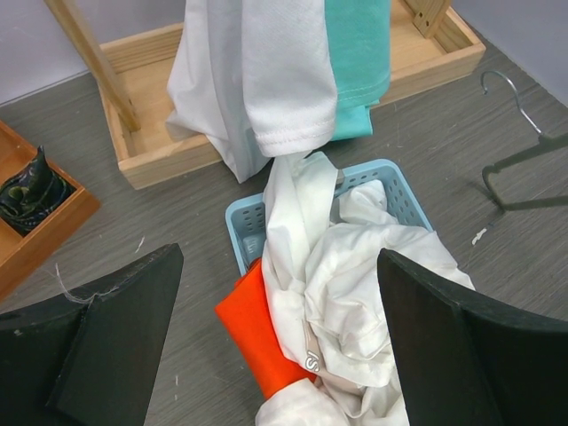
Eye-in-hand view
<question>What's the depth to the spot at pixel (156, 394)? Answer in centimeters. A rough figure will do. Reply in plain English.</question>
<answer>Judging by eye, the spot at pixel (156, 394) is 38 cm from the camera.</answer>
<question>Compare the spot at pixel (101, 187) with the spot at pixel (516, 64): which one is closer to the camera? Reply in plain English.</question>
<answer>Measured from the camera, the closer of the spot at pixel (101, 187) and the spot at pixel (516, 64) is the spot at pixel (101, 187).</answer>
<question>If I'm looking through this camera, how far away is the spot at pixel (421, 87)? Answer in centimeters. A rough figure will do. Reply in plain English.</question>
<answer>The z-distance from the camera to the spot at pixel (421, 87) is 55 cm.</answer>
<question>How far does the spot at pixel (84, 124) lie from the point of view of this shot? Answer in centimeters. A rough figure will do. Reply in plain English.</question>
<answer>The spot at pixel (84, 124) lies at roughly 53 cm from the camera.</answer>
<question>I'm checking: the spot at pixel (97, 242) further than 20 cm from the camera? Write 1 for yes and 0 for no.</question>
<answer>1</answer>
